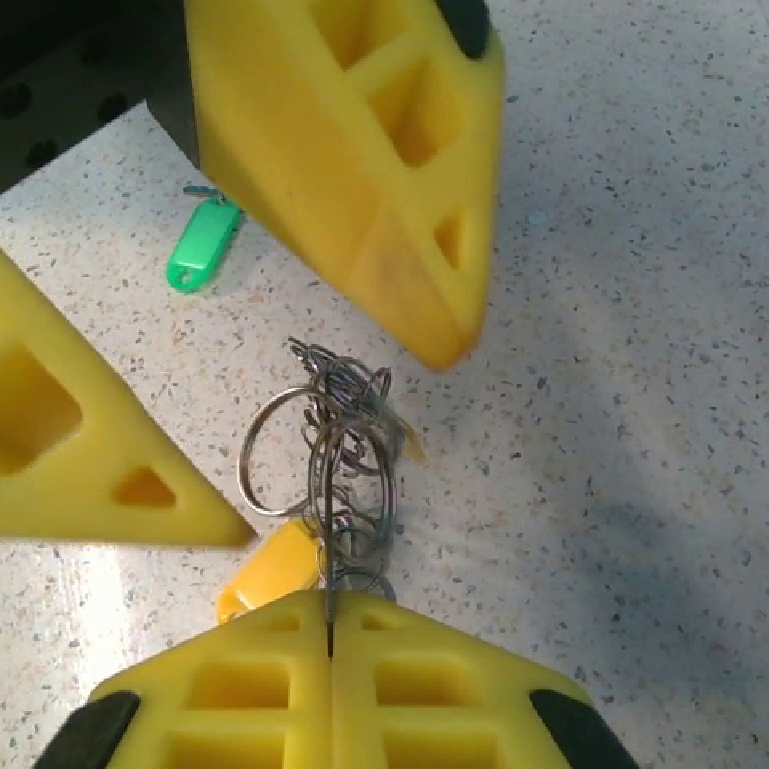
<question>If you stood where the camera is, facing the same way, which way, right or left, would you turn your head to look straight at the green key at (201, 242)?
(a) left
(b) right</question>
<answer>(a)</answer>
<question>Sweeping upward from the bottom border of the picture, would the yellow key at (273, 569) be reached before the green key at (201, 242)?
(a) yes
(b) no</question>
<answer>(a)</answer>
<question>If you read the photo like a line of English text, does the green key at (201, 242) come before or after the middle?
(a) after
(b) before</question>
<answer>(b)</answer>
